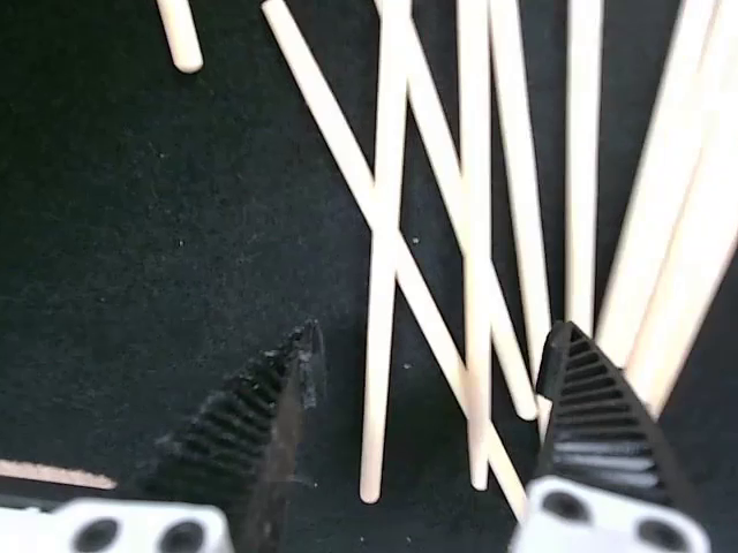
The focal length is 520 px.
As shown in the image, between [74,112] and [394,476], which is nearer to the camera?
[74,112]

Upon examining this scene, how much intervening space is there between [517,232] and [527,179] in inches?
0.53

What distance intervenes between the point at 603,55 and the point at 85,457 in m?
0.169

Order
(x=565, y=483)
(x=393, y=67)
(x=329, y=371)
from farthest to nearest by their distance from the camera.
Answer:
(x=329, y=371), (x=393, y=67), (x=565, y=483)

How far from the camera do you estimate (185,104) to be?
0.116 m

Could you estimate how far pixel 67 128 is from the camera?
0.116 metres

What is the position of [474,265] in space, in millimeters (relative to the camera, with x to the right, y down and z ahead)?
(29, -1, 133)

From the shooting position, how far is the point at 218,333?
0.136 meters

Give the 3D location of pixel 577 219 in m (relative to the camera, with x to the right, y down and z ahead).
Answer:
(0.054, -0.013, 0.131)

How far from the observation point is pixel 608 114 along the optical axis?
0.123m

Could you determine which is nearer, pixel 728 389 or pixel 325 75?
pixel 325 75

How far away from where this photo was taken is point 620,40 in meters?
0.118

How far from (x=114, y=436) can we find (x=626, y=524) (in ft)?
0.422

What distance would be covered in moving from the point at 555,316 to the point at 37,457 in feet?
0.487

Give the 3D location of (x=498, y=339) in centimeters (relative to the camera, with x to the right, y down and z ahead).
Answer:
(3.7, 1.9, 14.3)

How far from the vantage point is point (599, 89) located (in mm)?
121

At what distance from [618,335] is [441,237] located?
0.058 m

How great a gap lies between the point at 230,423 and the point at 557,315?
0.301ft

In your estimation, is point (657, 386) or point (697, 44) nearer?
point (697, 44)

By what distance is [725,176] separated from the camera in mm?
130

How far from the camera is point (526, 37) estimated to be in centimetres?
11.6

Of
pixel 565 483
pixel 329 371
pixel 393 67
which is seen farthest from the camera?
pixel 329 371

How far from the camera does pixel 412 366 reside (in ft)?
0.475
